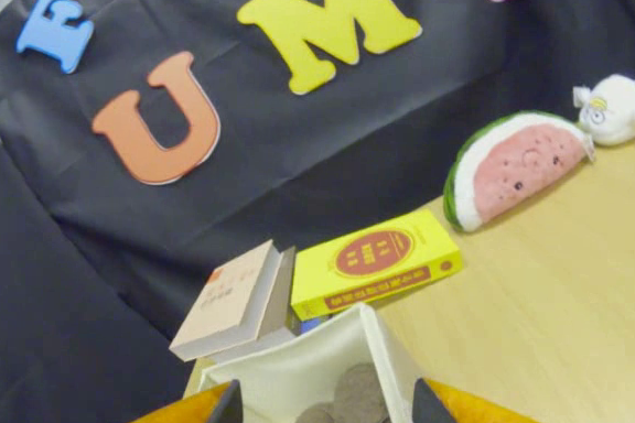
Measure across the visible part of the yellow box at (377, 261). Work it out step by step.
Physical size ≈ 27.0 cm
Edge pixels: (292, 291), (450, 237)
Size in pixels = √((450 − 292)² + (291 − 237)²) = 167 px
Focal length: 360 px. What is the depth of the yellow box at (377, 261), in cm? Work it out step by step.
Distance = focal length × physical size ÷ size in pixels = 360 × 27.0 ÷ 167 = 58.2 cm
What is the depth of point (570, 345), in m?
0.292
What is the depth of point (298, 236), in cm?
89.8
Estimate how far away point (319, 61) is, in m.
0.729
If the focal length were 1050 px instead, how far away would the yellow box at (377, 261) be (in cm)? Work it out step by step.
Distance = focal length × physical size ÷ size in pixels = 1050 × 27.0 ÷ 167 = 169.8 cm
